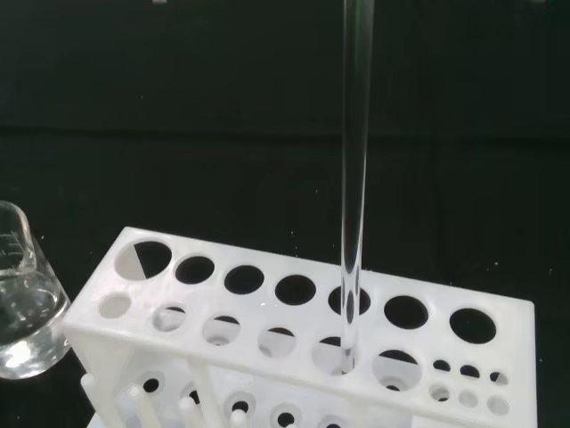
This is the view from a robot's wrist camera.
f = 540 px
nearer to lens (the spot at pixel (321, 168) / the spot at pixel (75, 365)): The spot at pixel (75, 365)
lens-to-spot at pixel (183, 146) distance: 51.8 centimeters
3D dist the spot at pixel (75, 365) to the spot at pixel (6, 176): 22.6 centimeters
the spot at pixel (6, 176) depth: 49.9 centimeters
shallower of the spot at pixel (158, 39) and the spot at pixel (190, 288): The spot at pixel (190, 288)
